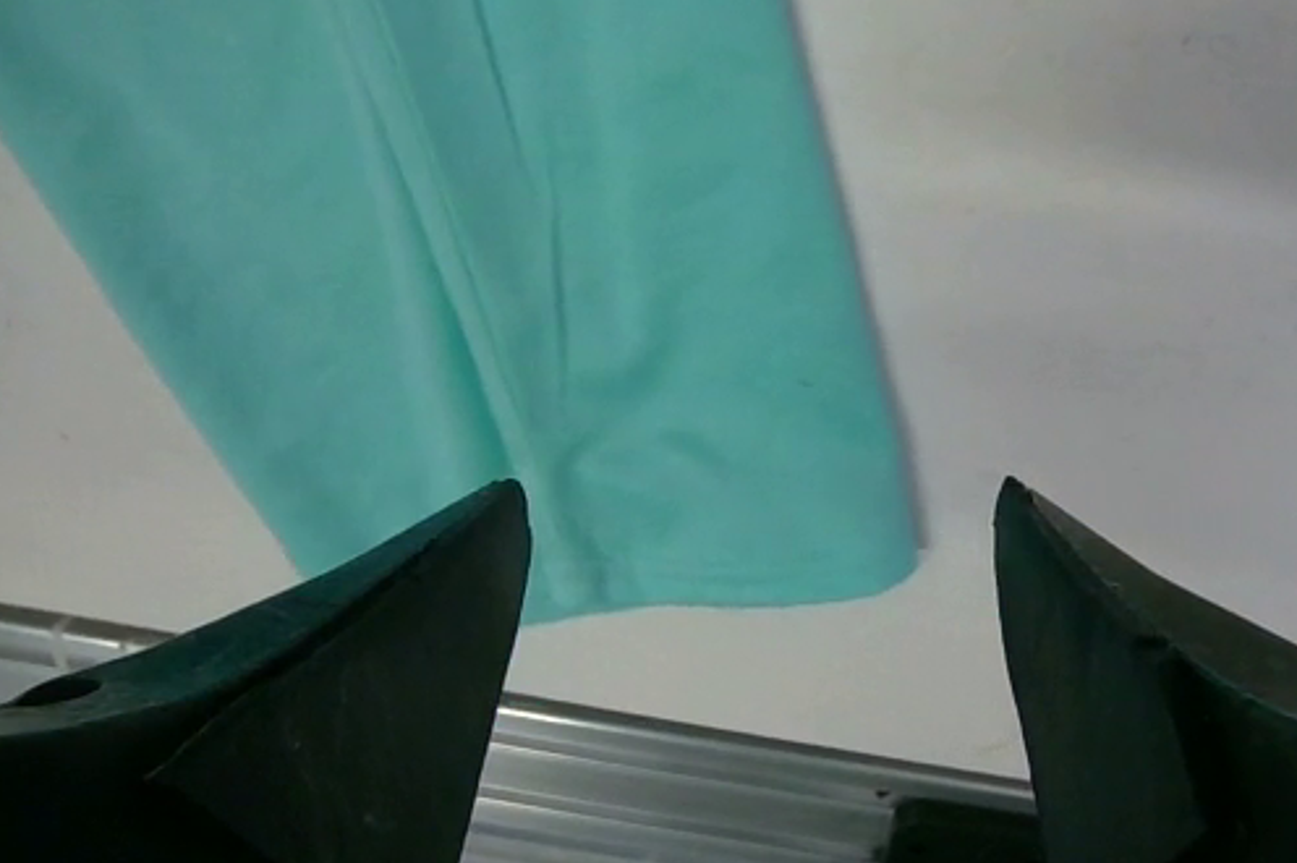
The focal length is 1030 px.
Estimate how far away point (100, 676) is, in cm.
7.8
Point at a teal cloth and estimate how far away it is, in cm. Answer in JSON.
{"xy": [390, 71], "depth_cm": 26.8}
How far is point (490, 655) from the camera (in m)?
0.131
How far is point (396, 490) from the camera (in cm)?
32.6
